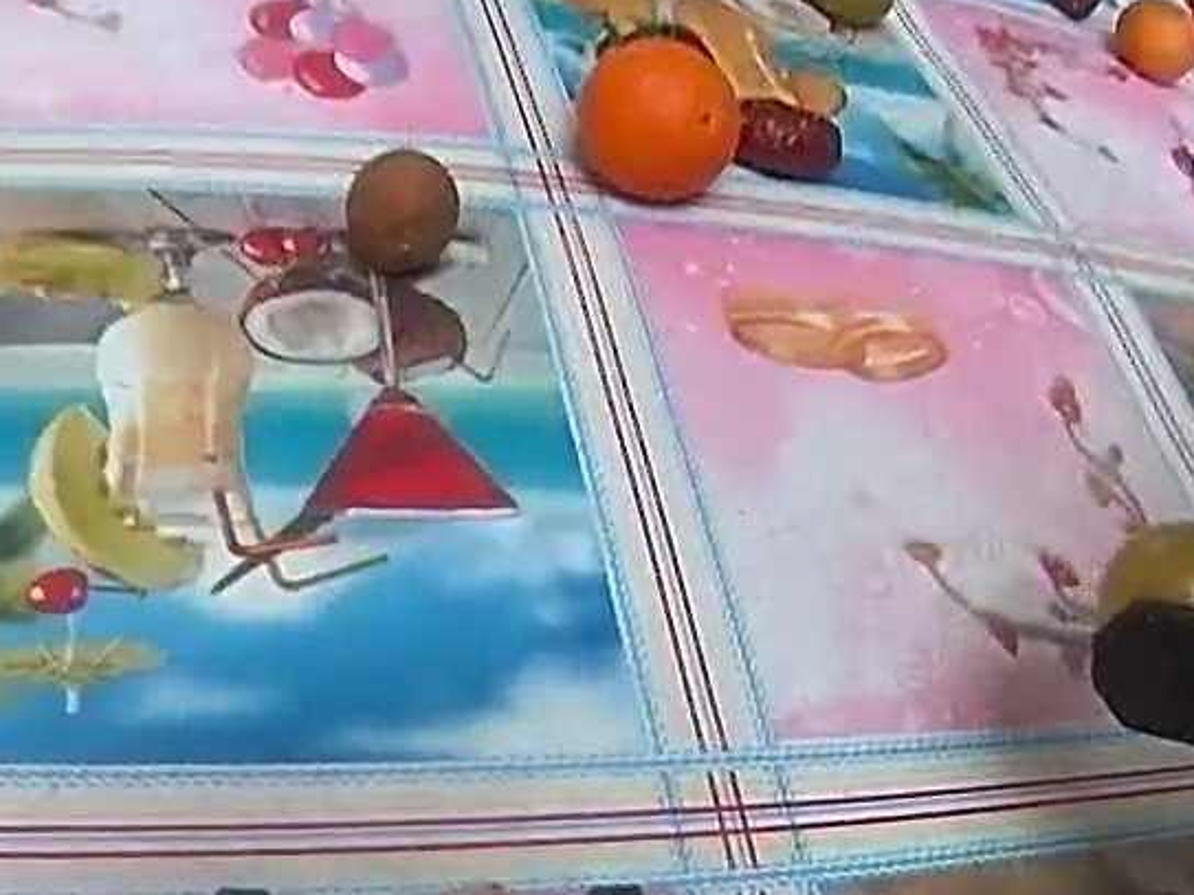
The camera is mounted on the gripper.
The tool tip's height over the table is 4.4 cm.
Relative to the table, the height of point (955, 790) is 0.0 cm.
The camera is 16.7 cm above the table.
